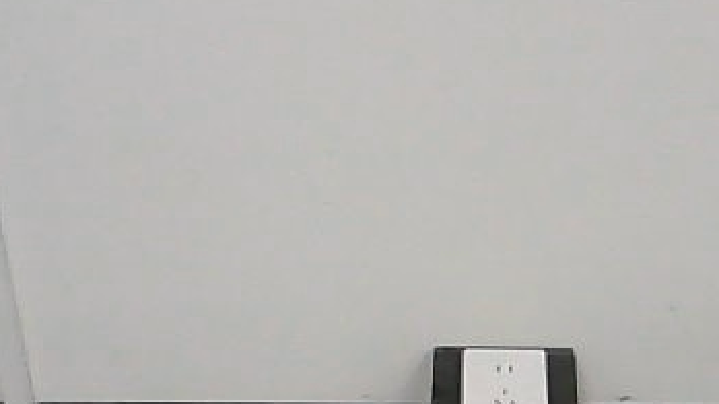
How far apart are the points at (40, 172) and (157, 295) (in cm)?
16.3
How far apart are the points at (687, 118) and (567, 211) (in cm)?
14.3
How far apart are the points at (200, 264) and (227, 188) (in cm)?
8.8
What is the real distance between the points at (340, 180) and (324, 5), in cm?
16.4
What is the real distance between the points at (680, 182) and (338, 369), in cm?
40.4
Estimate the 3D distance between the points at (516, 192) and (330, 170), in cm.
18.2
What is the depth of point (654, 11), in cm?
91.5
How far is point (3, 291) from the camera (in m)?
1.04
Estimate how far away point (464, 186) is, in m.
0.99
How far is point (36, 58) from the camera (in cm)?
93.9
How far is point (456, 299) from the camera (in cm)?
104.0
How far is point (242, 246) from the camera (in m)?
1.00
